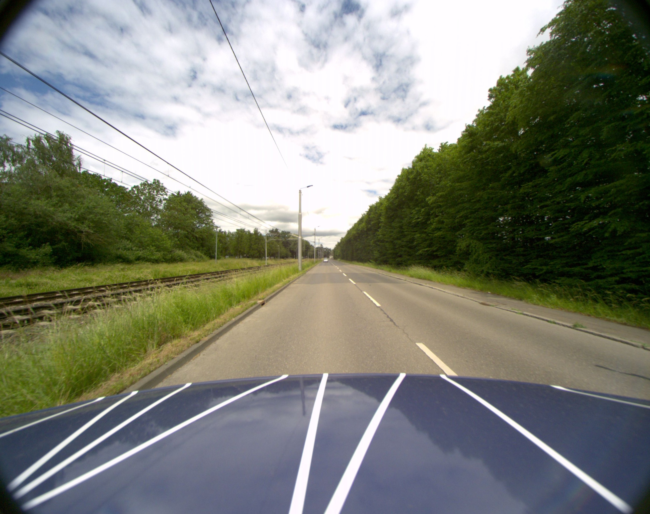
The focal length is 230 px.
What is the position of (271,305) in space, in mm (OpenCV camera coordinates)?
(-1995, 1663, 8303)

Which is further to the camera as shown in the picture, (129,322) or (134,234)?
(134,234)

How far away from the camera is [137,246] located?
30374 mm

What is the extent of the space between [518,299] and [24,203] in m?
31.0

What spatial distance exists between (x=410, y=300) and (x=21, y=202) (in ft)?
94.9

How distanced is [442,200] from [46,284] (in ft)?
87.2

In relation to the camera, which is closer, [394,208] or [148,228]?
[394,208]

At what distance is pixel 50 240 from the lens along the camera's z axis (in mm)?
20968

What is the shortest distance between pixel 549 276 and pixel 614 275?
145 inches

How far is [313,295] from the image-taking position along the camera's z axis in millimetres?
10084

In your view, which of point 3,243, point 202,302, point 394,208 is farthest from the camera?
point 394,208

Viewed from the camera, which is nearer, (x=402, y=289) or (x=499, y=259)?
(x=402, y=289)

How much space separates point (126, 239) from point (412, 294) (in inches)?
1684

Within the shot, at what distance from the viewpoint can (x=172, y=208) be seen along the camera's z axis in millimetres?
42866

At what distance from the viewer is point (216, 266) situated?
33.6 meters

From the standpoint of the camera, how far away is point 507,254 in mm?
12687

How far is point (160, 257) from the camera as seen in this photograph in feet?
104

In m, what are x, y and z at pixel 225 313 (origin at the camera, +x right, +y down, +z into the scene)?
(-2.84, 1.50, 6.40)

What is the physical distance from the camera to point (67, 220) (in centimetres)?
1845

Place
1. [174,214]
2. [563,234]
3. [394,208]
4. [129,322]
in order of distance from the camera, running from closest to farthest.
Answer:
[129,322]
[563,234]
[394,208]
[174,214]

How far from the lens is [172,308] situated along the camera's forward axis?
188 inches

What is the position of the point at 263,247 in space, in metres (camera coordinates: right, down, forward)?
(-19.29, -3.60, 70.25)

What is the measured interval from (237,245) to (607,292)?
7899 centimetres
